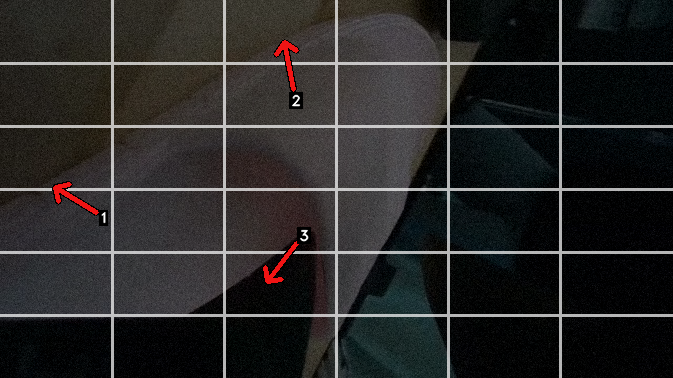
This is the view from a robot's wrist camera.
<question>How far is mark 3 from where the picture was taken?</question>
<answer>about 2.8 inches</answer>
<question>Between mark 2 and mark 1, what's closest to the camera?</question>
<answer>mark 1</answer>
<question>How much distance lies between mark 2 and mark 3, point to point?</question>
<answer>about 3.7 inches</answer>
